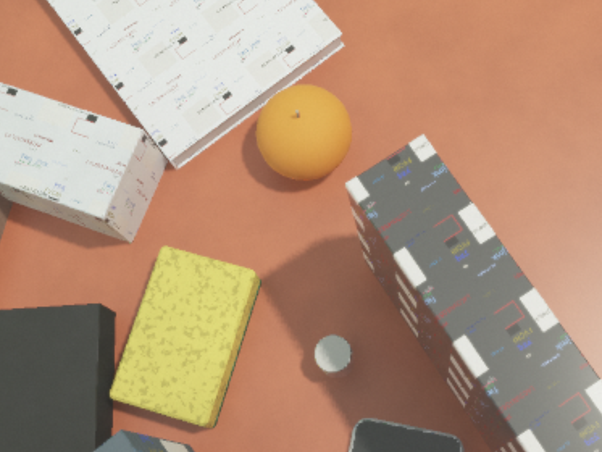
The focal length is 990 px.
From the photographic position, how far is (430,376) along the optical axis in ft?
2.261

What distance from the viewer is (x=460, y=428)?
678 mm

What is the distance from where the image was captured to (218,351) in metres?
0.681

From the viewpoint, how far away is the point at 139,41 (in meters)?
0.760

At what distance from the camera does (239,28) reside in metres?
0.753

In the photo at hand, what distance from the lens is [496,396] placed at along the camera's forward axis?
0.494 m

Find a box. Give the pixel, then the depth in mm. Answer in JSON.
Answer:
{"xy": [45, 389], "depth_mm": 681}

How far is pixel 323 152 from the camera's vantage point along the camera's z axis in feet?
2.250

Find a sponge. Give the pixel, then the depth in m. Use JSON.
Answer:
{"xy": [186, 336], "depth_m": 0.686}
